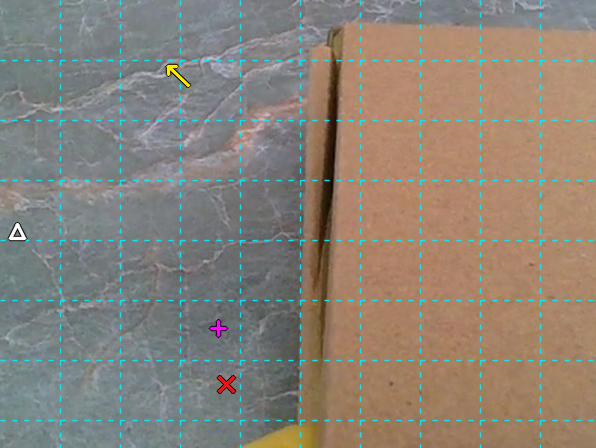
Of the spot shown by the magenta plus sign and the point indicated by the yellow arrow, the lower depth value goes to the spot shown by the magenta plus sign.
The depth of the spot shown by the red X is 161 millimetres.
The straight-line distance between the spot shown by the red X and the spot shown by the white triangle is 74 millimetres.
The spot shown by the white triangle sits 173 millimetres from the camera.
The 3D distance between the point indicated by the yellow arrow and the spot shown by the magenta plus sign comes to 91 millimetres.
